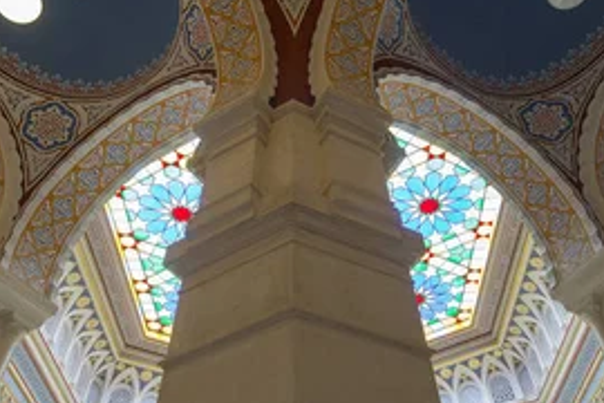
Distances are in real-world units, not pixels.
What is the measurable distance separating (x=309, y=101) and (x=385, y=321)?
1855 millimetres

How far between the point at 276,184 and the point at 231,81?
1440mm

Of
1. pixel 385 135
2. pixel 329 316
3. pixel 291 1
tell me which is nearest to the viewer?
pixel 329 316

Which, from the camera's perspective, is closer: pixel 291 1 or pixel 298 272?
pixel 298 272

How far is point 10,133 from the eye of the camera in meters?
6.00

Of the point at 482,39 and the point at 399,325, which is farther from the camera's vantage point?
the point at 482,39

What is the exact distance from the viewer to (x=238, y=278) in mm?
3084

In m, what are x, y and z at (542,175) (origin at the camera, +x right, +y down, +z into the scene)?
(1.85, -0.20, 5.93)

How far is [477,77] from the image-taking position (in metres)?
6.19

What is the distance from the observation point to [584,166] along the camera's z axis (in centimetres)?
589

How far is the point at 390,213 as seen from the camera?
3.49 metres

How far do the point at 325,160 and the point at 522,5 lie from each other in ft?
9.93

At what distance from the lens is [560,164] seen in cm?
594

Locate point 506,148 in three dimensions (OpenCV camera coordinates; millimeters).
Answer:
(1629, -424, 6118)

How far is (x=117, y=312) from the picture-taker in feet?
36.9

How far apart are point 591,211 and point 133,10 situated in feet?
12.3

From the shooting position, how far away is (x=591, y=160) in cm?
592

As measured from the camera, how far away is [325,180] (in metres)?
3.63

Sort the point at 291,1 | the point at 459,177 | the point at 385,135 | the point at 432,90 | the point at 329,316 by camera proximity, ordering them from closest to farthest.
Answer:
the point at 329,316
the point at 385,135
the point at 291,1
the point at 432,90
the point at 459,177

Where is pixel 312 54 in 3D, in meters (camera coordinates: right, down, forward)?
(0.07, -0.92, 4.80)

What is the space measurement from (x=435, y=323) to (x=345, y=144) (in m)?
8.03

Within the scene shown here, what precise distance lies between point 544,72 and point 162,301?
7.02 meters

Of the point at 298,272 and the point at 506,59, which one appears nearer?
the point at 298,272
